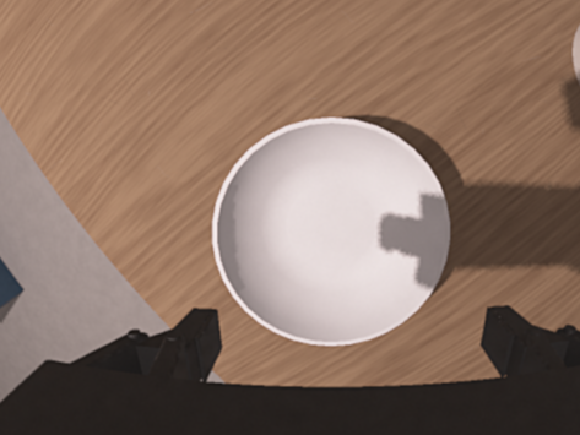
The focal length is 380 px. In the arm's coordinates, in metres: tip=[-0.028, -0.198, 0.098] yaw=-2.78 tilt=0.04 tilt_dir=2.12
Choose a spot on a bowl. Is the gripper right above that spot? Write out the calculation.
Bowl: pixel (331, 232)
Going straight down, the gripper lands at: (341, 230)
Gap right in the image ≈ -0.007 m
Gap up in the image ≈ -0.001 m
Image right, in the arm's axes = (cos(yaw), sin(yaw)) = (cos(-2.78), sin(-2.78)) = (-0.935, -0.354)
Image up, in the arm's axes = (-sin(yaw), cos(yaw)) = (0.354, -0.935)
Move = gap right * image right + gap up * image up = -0.007 * (-0.935, -0.354) + (-0.001) * (0.354, -0.935) = (0.006, 0.003) m
Target = tip + move = (-0.028, -0.198) + (0.006, 0.003) = (-0.022, -0.195) m
Distance to move = sqrt(0.006^2 + 0.003^2) = 0.007 m
Lined up (within 0.02 m)? 0.007 < 0.02, so yes
